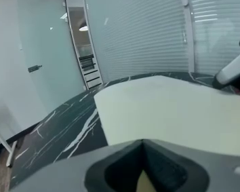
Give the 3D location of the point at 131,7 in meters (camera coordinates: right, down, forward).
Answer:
(0.057, -0.635, 0.592)

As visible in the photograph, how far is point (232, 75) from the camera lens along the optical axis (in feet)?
0.348

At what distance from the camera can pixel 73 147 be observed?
0.702 feet

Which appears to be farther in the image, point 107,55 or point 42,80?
point 42,80

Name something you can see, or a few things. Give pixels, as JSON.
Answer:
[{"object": "folder", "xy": [181, 110]}]

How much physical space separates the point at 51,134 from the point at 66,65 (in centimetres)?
182.7

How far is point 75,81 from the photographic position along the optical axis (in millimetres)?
1957

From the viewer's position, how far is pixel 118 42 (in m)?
0.847

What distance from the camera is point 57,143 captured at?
23.7 centimetres

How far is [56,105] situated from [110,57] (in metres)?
1.406

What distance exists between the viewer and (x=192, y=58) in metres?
0.450

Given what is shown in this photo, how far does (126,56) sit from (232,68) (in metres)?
0.803

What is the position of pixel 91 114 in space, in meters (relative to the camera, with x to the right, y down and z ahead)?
(-0.092, 0.060, 0.334)

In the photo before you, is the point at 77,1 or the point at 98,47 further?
the point at 77,1

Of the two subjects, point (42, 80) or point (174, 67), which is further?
point (42, 80)

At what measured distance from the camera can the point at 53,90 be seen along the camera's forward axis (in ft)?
5.573

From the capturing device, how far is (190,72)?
1.598 feet

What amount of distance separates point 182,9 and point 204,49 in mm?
251
